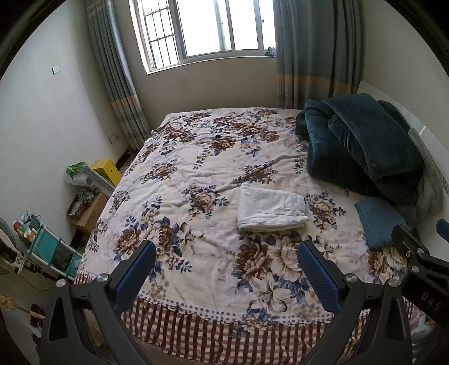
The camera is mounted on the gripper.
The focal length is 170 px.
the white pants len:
32.4 cm
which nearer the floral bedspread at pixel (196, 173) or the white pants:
the white pants
